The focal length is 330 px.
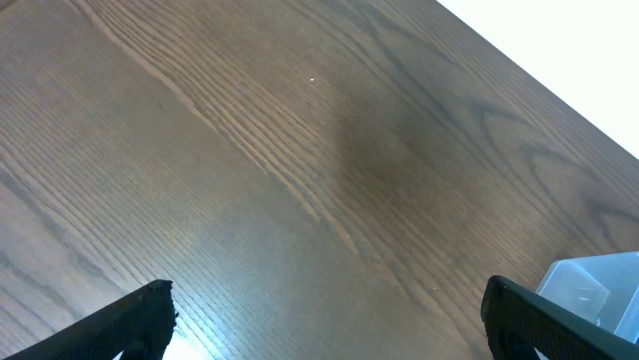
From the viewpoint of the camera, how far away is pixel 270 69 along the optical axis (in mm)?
409

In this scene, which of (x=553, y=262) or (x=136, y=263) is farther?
(x=553, y=262)

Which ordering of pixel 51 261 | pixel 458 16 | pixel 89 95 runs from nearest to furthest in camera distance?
1. pixel 51 261
2. pixel 89 95
3. pixel 458 16

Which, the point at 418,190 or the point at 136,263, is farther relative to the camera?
the point at 418,190

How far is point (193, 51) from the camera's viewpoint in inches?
15.84

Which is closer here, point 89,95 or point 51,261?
point 51,261

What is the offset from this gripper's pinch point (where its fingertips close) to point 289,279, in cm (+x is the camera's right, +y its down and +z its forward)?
(-3.5, 7.4, 26.0)

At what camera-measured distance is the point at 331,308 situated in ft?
1.160

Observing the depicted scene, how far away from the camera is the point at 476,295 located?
376 mm

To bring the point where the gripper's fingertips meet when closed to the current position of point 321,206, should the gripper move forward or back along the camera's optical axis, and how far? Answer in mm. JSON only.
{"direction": "forward", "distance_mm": 282}

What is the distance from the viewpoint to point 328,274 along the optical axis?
36.1 centimetres

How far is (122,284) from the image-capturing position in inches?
13.16

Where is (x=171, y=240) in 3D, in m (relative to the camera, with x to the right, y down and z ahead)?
(-0.163, 0.065, 0.350)

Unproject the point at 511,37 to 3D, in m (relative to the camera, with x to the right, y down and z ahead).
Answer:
(0.254, -0.191, 0.429)

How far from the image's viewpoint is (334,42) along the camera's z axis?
0.429m

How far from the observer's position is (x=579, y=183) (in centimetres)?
42.5

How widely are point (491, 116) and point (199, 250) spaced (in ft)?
1.323

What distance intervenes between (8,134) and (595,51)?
668mm

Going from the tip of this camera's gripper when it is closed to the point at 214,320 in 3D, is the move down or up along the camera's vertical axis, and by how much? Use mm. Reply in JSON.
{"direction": "down", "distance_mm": 112}

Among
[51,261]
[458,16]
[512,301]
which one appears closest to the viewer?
[512,301]

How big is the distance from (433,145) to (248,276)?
0.274 meters

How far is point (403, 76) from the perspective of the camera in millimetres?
430

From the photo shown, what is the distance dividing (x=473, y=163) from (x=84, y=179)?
460 mm

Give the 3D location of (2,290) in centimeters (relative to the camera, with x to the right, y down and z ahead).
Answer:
(-31.9, 11.0, 32.1)

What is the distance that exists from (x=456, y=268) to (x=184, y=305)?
12.09 inches

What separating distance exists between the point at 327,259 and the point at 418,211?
0.406ft

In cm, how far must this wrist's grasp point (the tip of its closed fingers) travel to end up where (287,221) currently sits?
27.7
